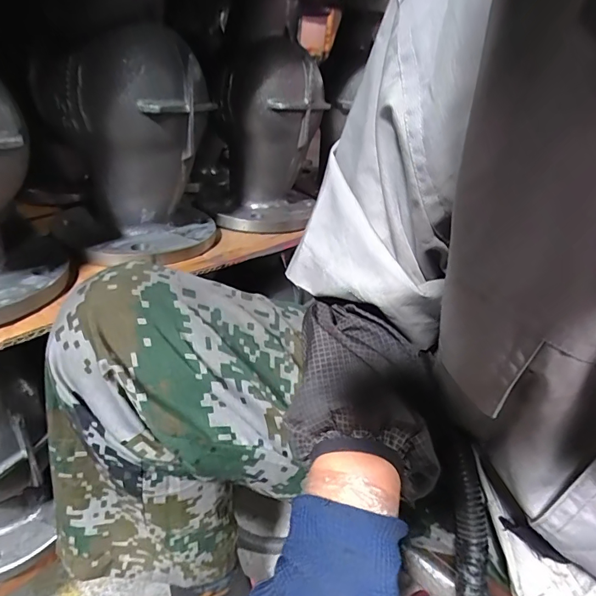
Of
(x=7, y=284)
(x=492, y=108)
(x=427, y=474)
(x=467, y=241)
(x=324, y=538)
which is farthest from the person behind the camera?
(x=7, y=284)

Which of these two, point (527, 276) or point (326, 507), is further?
point (326, 507)

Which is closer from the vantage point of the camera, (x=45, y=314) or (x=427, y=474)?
(x=427, y=474)

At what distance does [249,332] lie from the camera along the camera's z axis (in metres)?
0.308

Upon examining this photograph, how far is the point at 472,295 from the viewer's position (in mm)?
188

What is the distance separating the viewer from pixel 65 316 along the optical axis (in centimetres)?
28.2

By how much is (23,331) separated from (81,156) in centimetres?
26.6

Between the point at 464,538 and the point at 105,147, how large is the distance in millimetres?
418

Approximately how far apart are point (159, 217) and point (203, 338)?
8.33 inches

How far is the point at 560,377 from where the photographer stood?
173 millimetres

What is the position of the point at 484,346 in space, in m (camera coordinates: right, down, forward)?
(0.085, 0.022, 0.191)

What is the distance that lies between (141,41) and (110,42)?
0.117 ft

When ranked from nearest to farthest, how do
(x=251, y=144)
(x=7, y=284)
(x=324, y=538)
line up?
(x=324, y=538) < (x=7, y=284) < (x=251, y=144)

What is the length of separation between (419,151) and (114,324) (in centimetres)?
21.0

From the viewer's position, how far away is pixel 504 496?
11.69 inches

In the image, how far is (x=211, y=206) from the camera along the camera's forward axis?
0.542 metres

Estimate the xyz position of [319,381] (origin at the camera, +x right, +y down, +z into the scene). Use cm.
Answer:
(1.3, 5.1, 25.6)

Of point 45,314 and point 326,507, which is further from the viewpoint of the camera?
point 45,314

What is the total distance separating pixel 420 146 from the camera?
19.5 cm

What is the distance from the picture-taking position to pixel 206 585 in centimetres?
42.4

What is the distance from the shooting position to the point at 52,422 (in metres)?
0.340

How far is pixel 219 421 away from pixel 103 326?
0.101 m

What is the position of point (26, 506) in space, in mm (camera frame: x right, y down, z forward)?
(-294, 225, 452)
